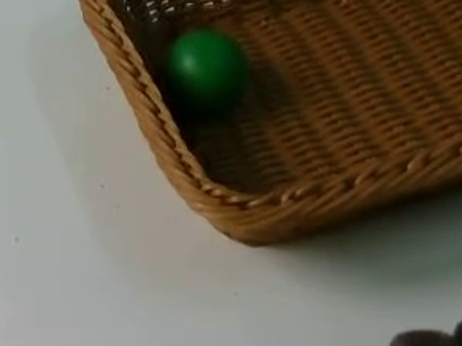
Hooking the basket at (405,3) and towing it leftward across the picture would take it which way, away from the centre or toward the centre?
toward the centre

In which direction, right or left, would the basket at (405,3) travel across the frame if it were taken away from the middle?
right

